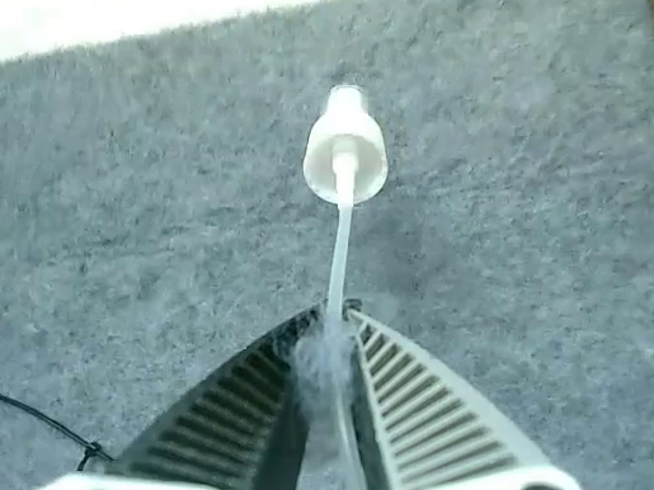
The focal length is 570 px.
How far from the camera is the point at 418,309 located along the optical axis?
217mm

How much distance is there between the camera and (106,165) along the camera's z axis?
0.25 m

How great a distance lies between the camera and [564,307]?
0.675 feet

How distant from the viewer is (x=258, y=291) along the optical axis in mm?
232

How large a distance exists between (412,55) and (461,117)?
32 millimetres

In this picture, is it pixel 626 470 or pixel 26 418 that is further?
pixel 26 418

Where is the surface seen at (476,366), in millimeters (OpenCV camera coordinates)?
(56, 45, 211)

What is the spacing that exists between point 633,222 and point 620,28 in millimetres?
72

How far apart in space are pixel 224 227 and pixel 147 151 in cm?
4.8

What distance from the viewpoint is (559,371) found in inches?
8.06

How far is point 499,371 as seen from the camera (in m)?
0.21

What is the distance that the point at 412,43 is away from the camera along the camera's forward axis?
0.735ft

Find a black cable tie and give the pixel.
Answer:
[20,406]

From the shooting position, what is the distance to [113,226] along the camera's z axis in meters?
0.25

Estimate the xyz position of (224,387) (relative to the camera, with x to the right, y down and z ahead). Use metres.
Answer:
(-0.019, 0.026, 0.106)

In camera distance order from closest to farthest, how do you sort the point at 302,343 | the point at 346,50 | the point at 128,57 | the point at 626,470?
the point at 302,343 < the point at 626,470 < the point at 346,50 < the point at 128,57

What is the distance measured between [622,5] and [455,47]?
62mm

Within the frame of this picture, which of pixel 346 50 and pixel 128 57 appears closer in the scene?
pixel 346 50
